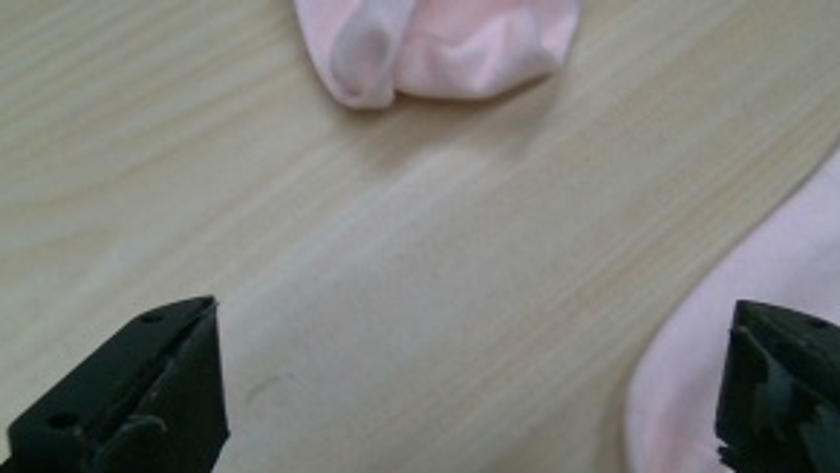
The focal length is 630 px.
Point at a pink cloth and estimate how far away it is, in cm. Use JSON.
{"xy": [425, 24], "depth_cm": 16.8}
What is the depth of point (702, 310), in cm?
15.3
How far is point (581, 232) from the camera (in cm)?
16.2
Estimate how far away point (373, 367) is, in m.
0.15
